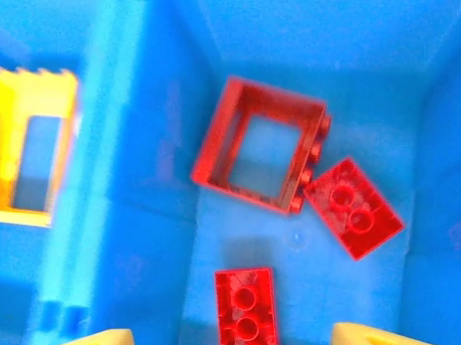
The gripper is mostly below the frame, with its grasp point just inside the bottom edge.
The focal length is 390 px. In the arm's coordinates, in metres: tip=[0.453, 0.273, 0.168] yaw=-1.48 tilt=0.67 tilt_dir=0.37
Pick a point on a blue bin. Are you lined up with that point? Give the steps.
Blue bin: at (421, 52)
Going straight down, the gripper lands at: (283, 302)
Error right in the picture ≈ 0.081 m
Error up in the picture ≈ 0.128 m
Picture right, in the arm's axes = (cos(yaw), sin(yaw)) = (cos(-1.48), sin(-1.48)) = (0.091, -0.996)
Picture up, in the arm's axes = (-sin(yaw), cos(yaw)) = (0.996, 0.091)
Move = error right · picture right + error up · picture up = 0.081 · (0.091, -0.996) + 0.128 · (0.996, 0.091) = (0.135, -0.069) m
Goal = tip + move = (0.453, 0.273) + (0.135, -0.069) = (0.588, 0.204) m
Length of the move = √(0.135² + (-0.069)²) = 0.152 m
Lined up (within 0.02 m)? 0.152 ≥ 0.02, so no
